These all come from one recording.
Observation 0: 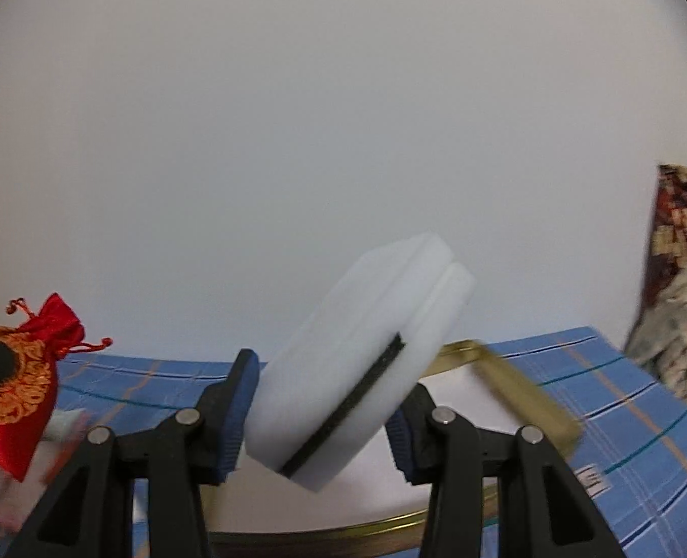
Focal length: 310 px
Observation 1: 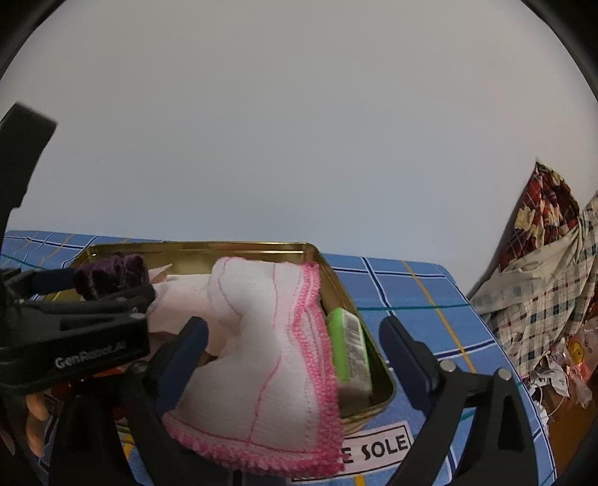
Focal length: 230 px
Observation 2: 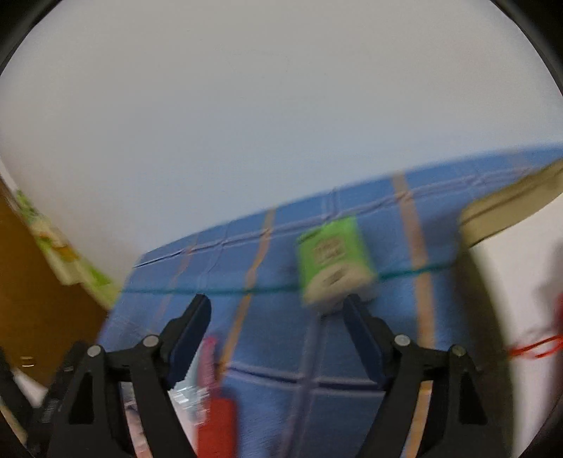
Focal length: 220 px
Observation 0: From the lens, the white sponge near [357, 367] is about 3.3 inches away.
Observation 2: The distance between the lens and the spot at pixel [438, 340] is 4.1 inches.
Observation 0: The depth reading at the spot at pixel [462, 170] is 14.0 inches.
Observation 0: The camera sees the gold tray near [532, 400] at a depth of 9.3 inches.
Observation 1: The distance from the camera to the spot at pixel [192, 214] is 12.0 inches.
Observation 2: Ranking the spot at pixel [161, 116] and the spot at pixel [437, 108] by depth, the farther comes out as the spot at pixel [161, 116].
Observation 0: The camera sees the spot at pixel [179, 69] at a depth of 11.4 inches.
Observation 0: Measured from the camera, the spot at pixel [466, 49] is 11.9 inches away.
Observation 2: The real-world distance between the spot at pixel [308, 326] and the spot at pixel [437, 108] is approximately 10.6 inches.
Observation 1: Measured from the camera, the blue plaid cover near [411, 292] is 11.3 inches away.
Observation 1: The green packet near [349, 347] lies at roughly 5.0 inches from the camera.
